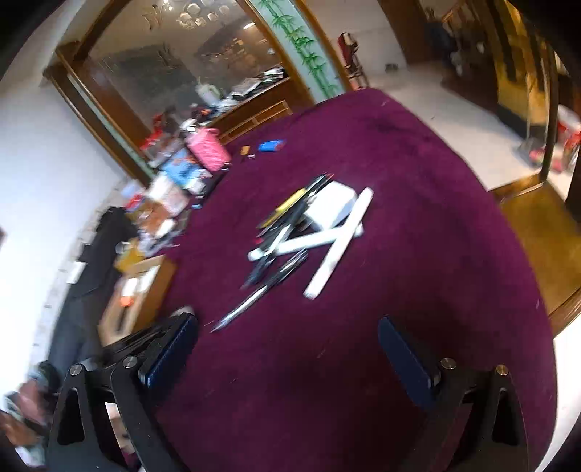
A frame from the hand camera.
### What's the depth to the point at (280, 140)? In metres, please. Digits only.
0.498

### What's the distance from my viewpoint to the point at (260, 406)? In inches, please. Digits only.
6.6

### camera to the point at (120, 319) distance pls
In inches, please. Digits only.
14.8

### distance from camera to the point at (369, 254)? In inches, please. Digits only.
8.3

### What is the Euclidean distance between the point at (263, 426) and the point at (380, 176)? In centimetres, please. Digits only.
31.8

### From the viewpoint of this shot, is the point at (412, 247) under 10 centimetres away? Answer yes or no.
No.

